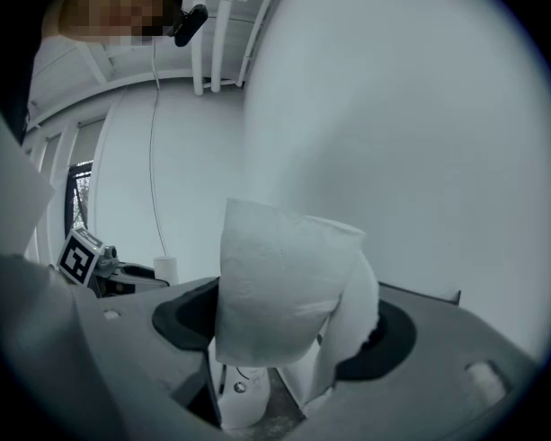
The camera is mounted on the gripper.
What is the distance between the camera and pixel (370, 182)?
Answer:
about 0.177 metres
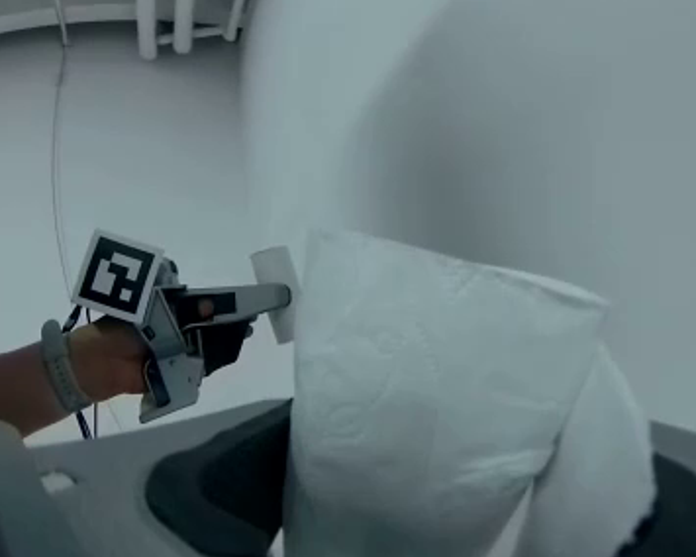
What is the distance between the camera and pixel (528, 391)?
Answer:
about 0.067 metres
